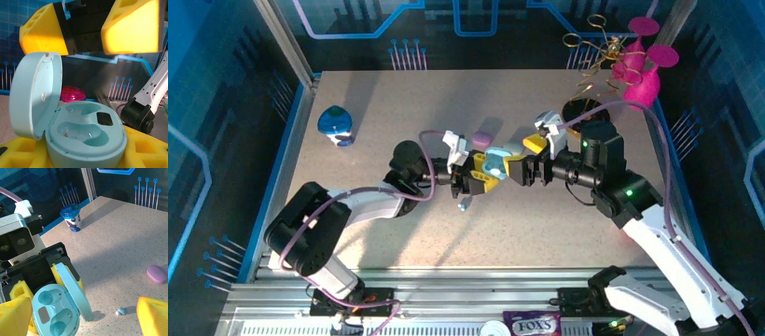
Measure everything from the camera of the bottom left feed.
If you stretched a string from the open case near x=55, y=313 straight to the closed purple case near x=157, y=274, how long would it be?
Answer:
Somewhere around 35.1cm.
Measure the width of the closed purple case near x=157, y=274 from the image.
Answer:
Around 5.7cm, I'd say.
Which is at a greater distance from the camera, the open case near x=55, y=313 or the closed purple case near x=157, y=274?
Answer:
The closed purple case lies farther out.
